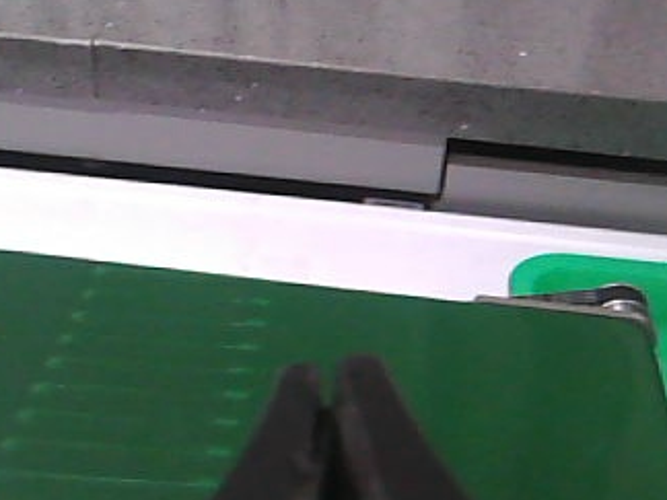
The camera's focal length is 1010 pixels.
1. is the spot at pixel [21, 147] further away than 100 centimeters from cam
No.
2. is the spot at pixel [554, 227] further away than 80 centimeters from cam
No.
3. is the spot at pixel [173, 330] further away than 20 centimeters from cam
Yes.
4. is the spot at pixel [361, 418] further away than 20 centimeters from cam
No.
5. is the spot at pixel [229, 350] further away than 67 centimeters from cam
No.
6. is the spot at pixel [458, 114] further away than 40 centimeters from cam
Yes.
